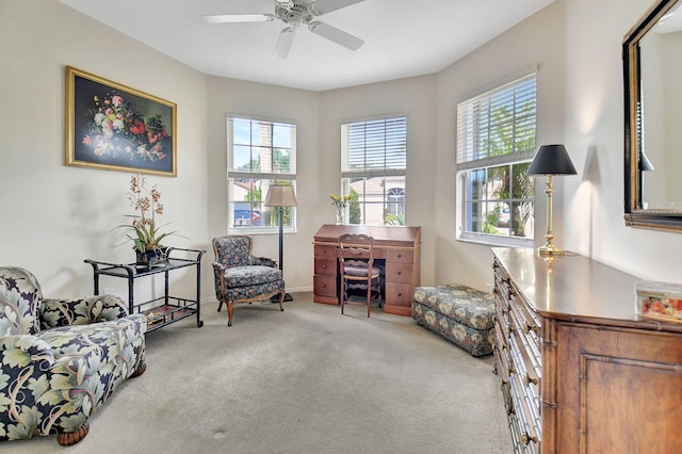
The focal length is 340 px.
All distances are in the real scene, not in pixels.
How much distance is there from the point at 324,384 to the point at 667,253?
6.65ft

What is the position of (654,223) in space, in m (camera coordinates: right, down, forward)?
(1.37, -0.02, 1.47)

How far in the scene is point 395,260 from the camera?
393 cm

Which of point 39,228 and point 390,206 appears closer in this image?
point 39,228

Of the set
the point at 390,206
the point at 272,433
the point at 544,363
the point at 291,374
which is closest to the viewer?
the point at 544,363

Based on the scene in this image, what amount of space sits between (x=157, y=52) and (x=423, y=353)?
405 centimetres

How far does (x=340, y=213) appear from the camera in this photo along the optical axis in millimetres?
4734

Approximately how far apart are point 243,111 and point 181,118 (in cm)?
81

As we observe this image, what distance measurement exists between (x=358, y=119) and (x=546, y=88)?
7.69ft

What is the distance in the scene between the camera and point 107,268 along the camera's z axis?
9.87ft

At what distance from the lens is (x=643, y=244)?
1604mm

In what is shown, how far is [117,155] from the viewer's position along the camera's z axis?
3.23 metres

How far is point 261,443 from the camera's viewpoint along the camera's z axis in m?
1.76

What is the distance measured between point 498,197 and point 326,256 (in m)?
2.09

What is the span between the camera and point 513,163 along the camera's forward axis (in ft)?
10.4

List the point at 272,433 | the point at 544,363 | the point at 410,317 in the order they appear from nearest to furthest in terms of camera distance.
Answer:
the point at 544,363, the point at 272,433, the point at 410,317

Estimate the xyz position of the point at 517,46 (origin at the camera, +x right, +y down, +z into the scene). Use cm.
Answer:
(160, -164, 306)

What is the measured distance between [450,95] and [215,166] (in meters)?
3.03

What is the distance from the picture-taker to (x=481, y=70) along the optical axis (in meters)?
3.48

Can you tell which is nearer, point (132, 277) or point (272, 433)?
point (272, 433)

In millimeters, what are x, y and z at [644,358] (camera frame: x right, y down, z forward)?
(863, 375, 958)

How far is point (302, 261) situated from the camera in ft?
16.0

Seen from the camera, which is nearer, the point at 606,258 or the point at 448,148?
the point at 606,258
